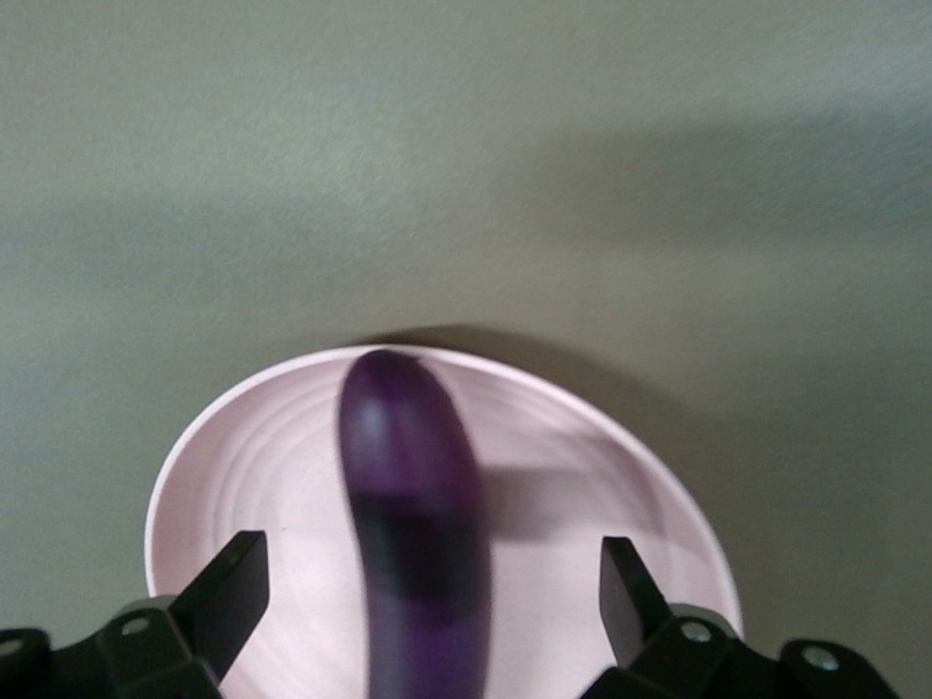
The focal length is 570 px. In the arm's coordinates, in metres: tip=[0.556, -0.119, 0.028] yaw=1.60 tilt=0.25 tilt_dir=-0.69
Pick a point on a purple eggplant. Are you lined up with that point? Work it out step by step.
Purple eggplant: pixel (408, 524)
Spot straight below the gripper: (435, 569)
Error right in the picture ~ -0.001 m
Error up in the picture ~ 0.028 m
Picture right, in the arm's axes = (cos(yaw), sin(yaw)) = (cos(1.60), sin(1.60)) = (-0.029, 1.000)
Picture up, in the arm's axes = (-sin(yaw), cos(yaw)) = (-1.000, -0.029)
Move = error right * picture right + error up * picture up = -0.001 * (-0.029, 1.000) + 0.028 * (-1.000, -0.029) = (-0.028, -0.002) m
Target = tip + move = (0.556, -0.119) + (-0.028, -0.002) = (0.528, -0.121) m
Distance to move = sqrt((-0.028)**2 + (-0.002)**2) = 0.028 m
Lined up (within 0.02 m)? 0.028 >= 0.02, so no
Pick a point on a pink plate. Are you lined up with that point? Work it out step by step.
Pink plate: pixel (583, 466)
Spot straight below the gripper: (435, 569)
Error right in the picture ~ 0.042 m
Error up in the picture ~ 0.027 m
Picture right, in the arm's axes = (cos(yaw), sin(yaw)) = (cos(1.60), sin(1.60)) = (-0.029, 1.000)
Picture up, in the arm's axes = (-sin(yaw), cos(yaw)) = (-1.000, -0.029)
Move = error right * picture right + error up * picture up = 0.042 * (-0.029, 1.000) + 0.027 * (-1.000, -0.029) = (-0.028, 0.041) m
Target = tip + move = (0.556, -0.119) + (-0.028, 0.041) = (0.528, -0.078) m
Distance to move = sqrt((-0.028)**2 + 0.041**2) = 0.050 m
Lined up (within 0.02 m)? 0.050 >= 0.02, so no
